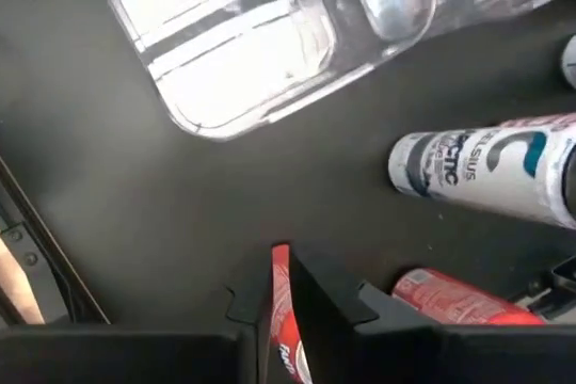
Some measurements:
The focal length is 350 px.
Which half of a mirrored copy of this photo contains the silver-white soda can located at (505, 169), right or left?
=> left
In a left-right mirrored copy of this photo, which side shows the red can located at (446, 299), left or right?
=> left
